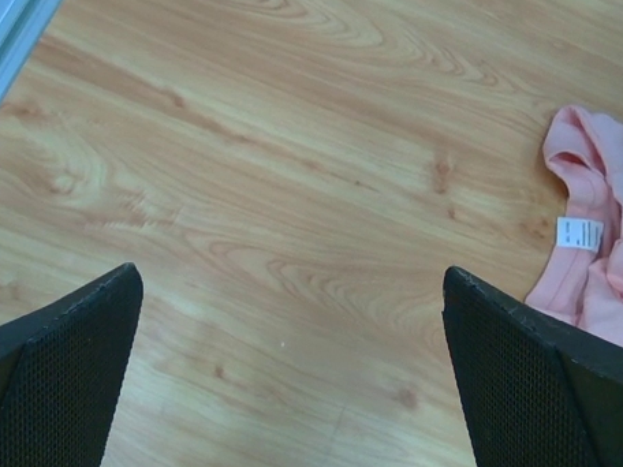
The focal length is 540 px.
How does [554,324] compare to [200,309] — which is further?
[200,309]

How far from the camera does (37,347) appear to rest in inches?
3.53

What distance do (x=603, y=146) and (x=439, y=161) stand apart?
0.440 feet

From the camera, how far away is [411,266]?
0.397 meters

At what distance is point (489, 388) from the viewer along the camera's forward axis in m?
0.116

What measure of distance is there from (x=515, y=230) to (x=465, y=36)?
0.558 feet

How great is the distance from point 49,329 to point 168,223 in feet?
0.926

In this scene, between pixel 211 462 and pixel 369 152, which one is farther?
pixel 369 152

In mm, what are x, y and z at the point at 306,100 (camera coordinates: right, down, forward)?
(-4, -104, 411)

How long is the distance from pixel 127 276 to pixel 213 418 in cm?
24.2

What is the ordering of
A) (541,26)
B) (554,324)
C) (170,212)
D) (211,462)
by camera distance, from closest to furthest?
(554,324), (211,462), (170,212), (541,26)

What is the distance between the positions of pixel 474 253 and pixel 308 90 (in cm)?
17.9

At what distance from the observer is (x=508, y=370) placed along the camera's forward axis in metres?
0.106

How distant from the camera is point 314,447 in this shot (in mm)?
360

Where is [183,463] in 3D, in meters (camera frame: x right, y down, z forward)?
(-0.082, 0.147, 0.344)

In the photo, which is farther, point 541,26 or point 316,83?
point 541,26

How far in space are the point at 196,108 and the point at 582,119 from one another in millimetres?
309

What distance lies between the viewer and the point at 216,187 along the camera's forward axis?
0.384 metres

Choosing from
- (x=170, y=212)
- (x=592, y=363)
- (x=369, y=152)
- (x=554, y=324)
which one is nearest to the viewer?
(x=592, y=363)

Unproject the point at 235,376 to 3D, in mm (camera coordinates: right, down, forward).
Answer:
(-51, 95, 360)

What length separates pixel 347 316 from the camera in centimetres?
38.2

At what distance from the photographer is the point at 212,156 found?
38.8cm

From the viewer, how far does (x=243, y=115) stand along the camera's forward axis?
0.399 metres
